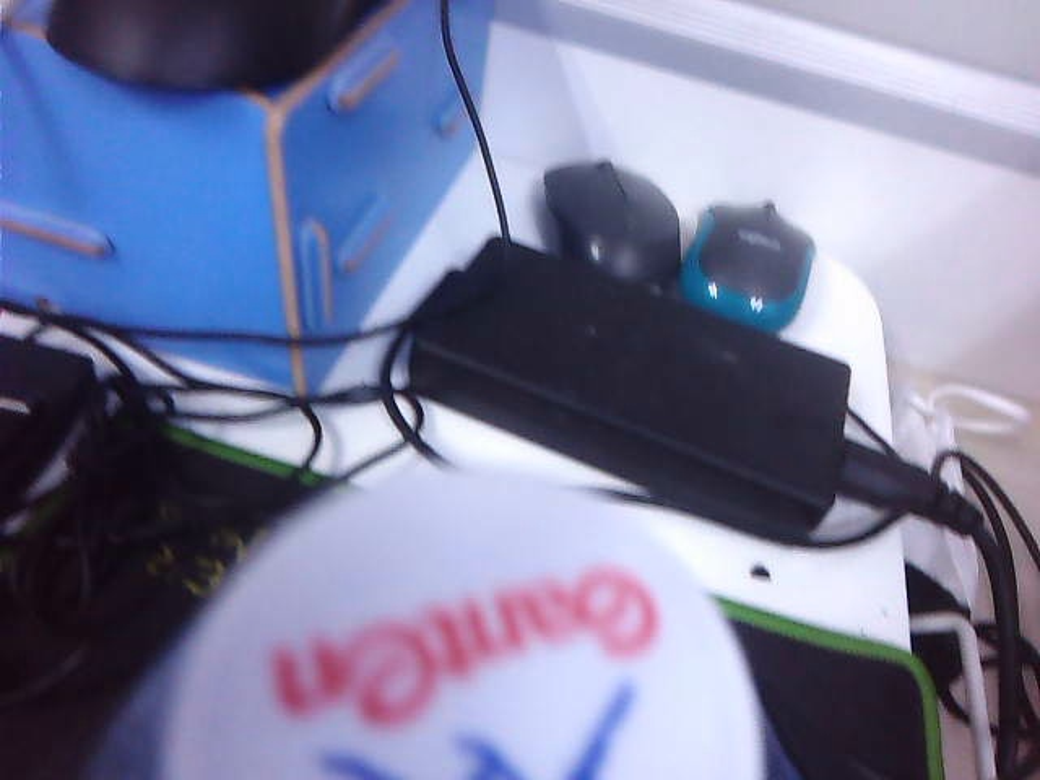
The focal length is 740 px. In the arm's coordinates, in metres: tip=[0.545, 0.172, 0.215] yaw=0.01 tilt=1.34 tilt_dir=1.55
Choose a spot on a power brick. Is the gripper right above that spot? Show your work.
Power brick: at (634, 381)
Where the gripper would land: below the picture
Error right in the picture ≈ 0.058 m
Error up in the picture ≈ 0.153 m
Picture right, in the arm's axes = (cos(yaw), sin(yaw)) = (cos(0.01), sin(0.01)) = (1.000, 0.010)
Picture up, in the arm's axes = (-sin(yaw), cos(yaw)) = (-0.010, 1.000)
Move = error right × picture right + error up × picture up = 0.058 × (1.000, 0.010) + 0.153 × (-0.010, 1.000) = (0.056, 0.154) m
Target = tip + move = (0.545, 0.172) + (0.056, 0.154) = (0.601, 0.326) m
Length of the move = √(0.056² + 0.154²) = 0.164 m
Lined up (within 0.02 m)? 0.164 ≥ 0.02, so no
